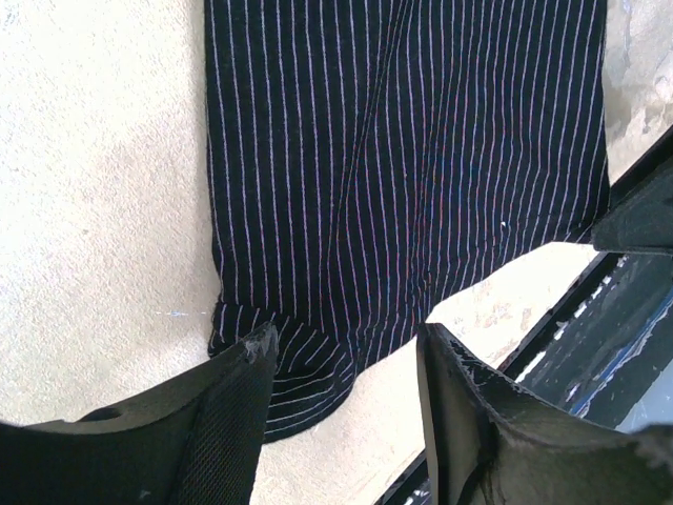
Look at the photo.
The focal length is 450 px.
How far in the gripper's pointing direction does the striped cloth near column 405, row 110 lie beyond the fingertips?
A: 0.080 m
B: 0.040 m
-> A
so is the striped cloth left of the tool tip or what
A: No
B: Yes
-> A
